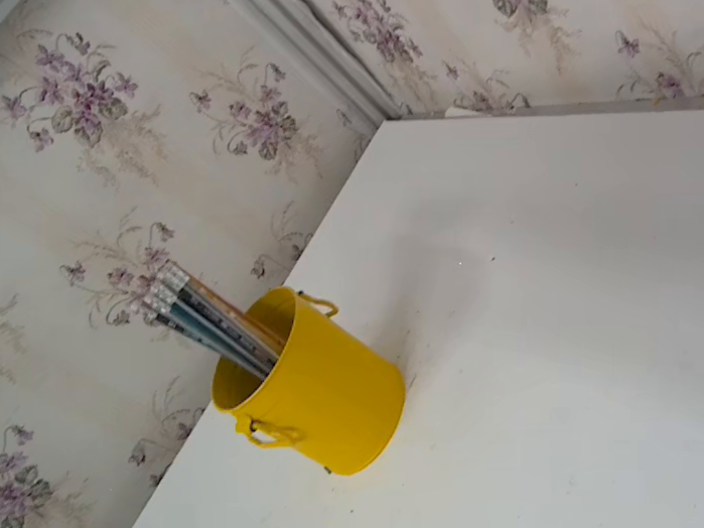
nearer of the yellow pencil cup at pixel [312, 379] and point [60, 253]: yellow pencil cup at pixel [312, 379]
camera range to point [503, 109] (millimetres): 702
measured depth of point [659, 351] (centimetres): 39
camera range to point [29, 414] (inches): 30
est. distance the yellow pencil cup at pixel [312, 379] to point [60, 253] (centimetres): 38
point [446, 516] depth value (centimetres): 45
